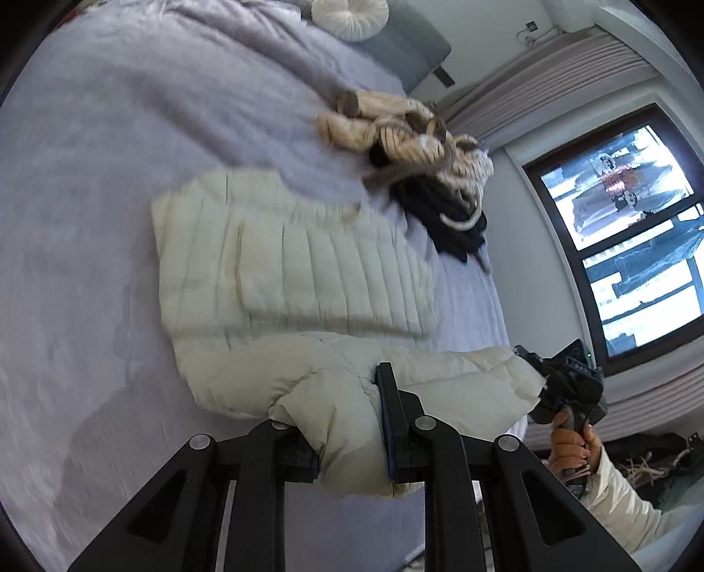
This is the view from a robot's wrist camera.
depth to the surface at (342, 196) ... 51.1 cm.
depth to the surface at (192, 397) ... 22.3 cm.
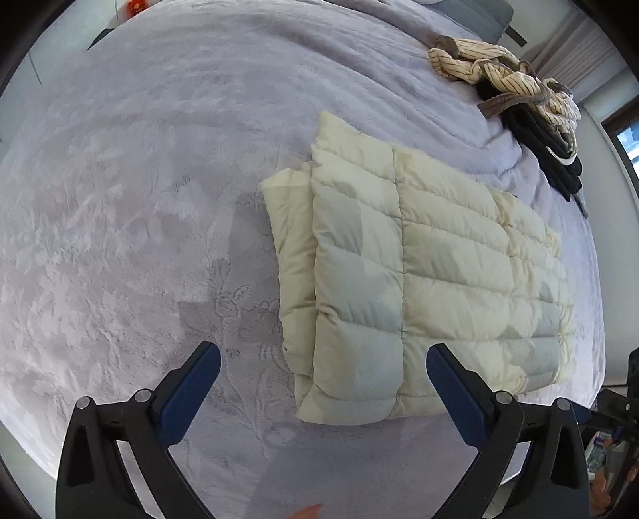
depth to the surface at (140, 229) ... 18.0 cm.
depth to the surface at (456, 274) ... 18.2 cm.
